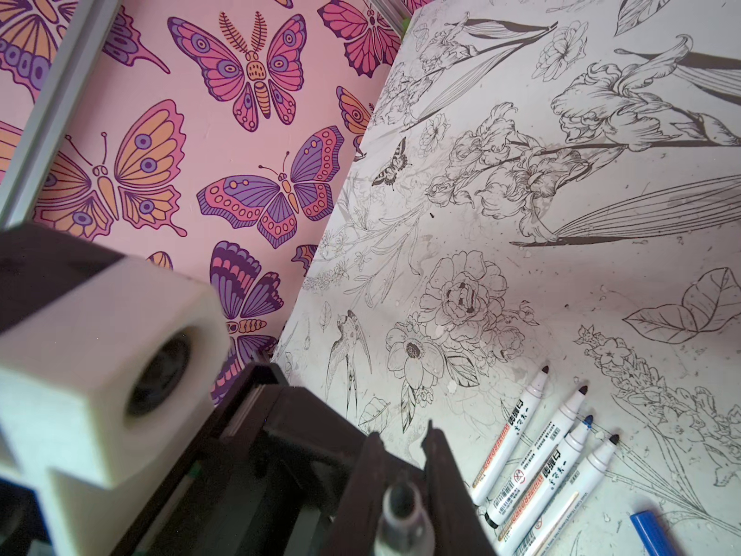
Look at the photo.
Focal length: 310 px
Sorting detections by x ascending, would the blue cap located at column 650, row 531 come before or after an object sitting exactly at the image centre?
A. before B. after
B

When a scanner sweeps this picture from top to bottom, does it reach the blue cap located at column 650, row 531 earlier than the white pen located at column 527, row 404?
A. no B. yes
A

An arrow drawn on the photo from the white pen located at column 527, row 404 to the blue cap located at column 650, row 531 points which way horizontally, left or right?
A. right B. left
A

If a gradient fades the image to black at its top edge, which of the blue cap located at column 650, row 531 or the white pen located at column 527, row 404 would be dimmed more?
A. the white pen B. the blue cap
A

